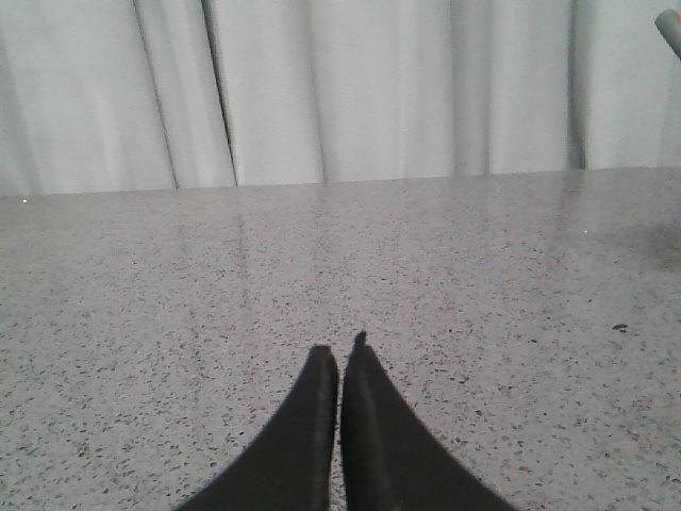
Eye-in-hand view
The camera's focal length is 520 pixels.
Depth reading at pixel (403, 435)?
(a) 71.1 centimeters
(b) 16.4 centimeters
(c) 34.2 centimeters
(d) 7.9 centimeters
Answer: d
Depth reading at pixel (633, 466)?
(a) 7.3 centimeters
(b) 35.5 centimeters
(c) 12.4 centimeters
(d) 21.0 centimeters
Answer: d
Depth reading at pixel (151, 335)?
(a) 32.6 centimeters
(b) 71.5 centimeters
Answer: a
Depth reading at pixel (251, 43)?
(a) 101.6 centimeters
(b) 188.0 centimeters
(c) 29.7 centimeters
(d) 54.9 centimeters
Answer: d
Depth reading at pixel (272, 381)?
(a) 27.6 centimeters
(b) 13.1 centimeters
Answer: a
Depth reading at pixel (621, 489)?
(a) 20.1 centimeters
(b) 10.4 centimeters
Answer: a
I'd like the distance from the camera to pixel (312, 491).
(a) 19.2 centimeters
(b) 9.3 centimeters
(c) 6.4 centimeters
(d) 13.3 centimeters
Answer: c
